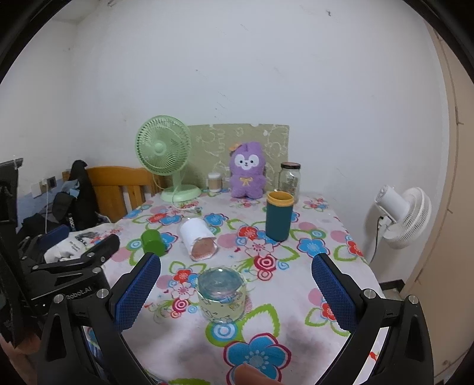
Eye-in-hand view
Q: Determine whether the yellow lid or the purple plush is closer to the camera. Tell me briefly.
A: The yellow lid, by the look of it.
Q: Estimate the purple plush's real width, not how big it looks in the image. Tell me briefly.
A: 126 millimetres
Q: Measure the green fan at column 163, row 138 to the yellow lid at column 277, row 201, straight line. Tell me briefly.
A: Around 429 millimetres, point to point.
Q: Find the depth of the green fan. Answer in a sentence.
A: I'd say 554 millimetres.
